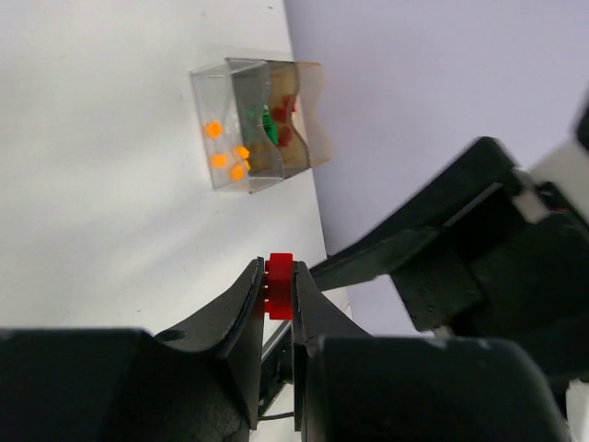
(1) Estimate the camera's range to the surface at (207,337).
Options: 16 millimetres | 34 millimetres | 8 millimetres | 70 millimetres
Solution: 70 millimetres
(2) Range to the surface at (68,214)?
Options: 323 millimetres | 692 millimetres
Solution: 323 millimetres
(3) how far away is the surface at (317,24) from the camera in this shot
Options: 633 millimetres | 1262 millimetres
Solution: 633 millimetres
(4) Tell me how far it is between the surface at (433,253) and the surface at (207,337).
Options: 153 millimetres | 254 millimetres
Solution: 153 millimetres
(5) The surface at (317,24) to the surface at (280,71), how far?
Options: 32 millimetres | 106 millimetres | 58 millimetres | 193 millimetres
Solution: 193 millimetres
